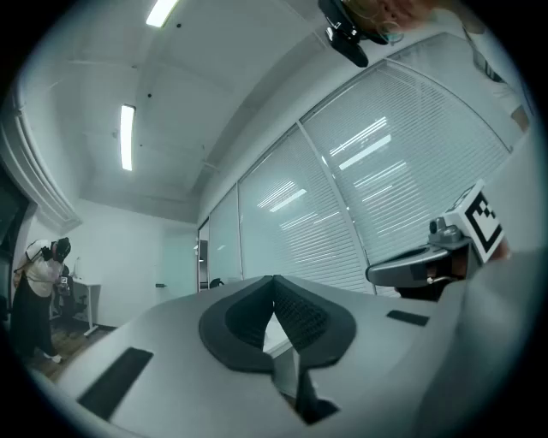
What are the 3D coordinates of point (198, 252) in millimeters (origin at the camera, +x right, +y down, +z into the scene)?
(-1907, 896, 2905)

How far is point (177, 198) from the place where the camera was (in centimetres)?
306.7

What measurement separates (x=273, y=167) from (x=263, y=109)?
1.414 metres

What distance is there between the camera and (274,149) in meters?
1.393

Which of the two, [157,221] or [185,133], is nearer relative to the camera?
[185,133]

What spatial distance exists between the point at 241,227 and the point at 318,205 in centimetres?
97.2

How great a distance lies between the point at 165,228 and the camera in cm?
256.1

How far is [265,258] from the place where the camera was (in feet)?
3.718

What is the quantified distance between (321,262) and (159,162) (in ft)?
12.048

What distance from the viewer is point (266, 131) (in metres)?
1.545

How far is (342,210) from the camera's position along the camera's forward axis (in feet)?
2.412

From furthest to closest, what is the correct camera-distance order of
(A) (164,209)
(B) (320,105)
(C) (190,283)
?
(A) (164,209) > (C) (190,283) > (B) (320,105)

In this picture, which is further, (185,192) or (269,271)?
(185,192)

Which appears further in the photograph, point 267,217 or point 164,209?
point 164,209

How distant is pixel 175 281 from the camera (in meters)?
2.253

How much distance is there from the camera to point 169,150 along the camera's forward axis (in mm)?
2120

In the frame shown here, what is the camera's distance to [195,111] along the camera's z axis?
162.3cm

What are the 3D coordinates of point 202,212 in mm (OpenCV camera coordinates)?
(-1797, -115, 2989)

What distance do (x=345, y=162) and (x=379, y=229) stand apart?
0.484m

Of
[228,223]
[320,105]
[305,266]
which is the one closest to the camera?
[305,266]

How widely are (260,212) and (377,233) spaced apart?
102.1 cm

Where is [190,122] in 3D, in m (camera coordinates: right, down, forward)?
(-1.511, -1.707, 1.776)

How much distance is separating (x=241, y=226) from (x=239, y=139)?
1.752 metres
